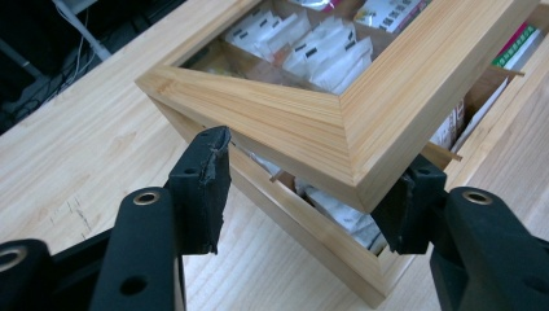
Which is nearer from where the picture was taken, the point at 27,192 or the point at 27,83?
the point at 27,192

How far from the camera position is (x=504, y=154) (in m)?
0.21

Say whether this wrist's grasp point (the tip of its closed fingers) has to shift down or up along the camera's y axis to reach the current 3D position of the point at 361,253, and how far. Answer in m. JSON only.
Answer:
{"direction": "down", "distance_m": 0.044}

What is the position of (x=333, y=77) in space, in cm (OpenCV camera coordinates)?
(4.3, -5.8, 20.6)

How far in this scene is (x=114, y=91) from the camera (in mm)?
379

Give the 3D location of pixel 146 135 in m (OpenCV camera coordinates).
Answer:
(-0.145, -0.023, 0.318)

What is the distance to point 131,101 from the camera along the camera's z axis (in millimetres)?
359

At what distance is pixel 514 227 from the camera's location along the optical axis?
6.0cm

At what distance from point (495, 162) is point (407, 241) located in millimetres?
184

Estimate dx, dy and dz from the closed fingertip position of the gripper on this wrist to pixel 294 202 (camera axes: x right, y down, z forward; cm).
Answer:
(0.1, 2.3, 4.1)

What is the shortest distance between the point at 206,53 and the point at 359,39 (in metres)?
0.13

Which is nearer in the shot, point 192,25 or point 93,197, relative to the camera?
point 93,197

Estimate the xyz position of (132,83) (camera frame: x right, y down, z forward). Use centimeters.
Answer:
(-19.2, -9.8, 37.8)

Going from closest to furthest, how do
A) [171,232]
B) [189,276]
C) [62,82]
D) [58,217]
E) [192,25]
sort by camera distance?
[171,232] < [189,276] < [58,217] < [192,25] < [62,82]

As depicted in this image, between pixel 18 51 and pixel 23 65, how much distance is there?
0.398 feet

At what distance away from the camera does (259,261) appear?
0.21 m

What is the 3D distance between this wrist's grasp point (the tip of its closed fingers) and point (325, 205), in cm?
6.8

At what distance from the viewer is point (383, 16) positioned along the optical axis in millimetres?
227

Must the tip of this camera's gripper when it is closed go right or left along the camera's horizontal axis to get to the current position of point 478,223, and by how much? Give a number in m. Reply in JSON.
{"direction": "right", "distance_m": 0.035}

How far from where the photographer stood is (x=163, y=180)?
0.910 feet

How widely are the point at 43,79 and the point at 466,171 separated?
231.3 cm

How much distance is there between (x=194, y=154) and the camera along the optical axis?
0.09 meters

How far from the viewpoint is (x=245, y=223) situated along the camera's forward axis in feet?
0.77

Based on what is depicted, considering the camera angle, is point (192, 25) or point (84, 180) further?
point (192, 25)

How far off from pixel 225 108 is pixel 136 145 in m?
0.21

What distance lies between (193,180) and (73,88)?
443 mm

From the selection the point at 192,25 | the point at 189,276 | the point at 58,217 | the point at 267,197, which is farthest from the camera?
the point at 192,25
